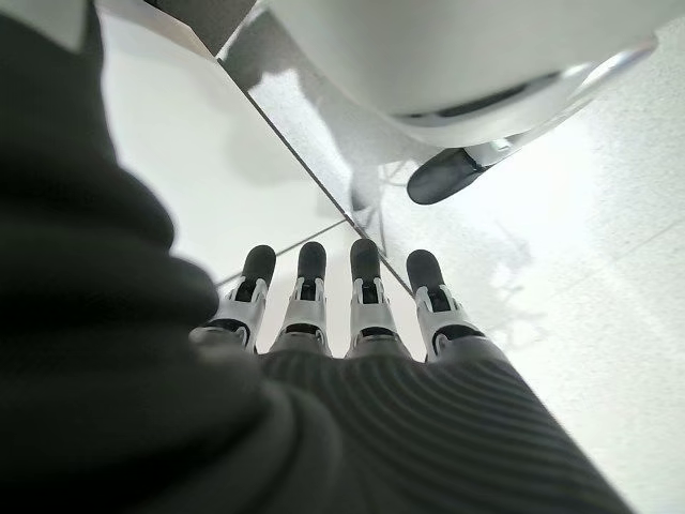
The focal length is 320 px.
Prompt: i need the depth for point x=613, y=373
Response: ~47.9 centimeters

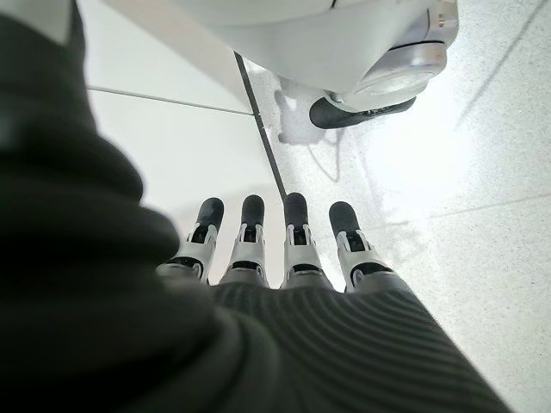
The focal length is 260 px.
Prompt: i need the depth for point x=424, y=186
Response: ~49.1 centimeters

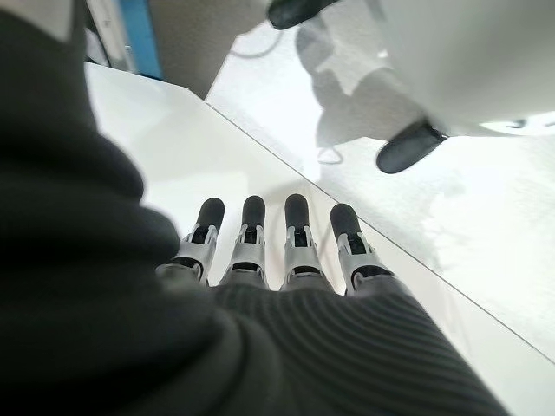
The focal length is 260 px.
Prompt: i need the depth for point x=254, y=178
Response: ~37.0 centimeters

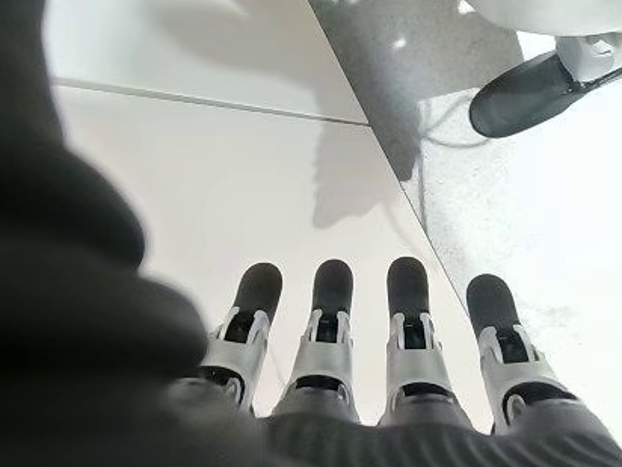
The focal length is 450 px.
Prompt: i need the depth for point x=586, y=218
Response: ~50.1 centimeters

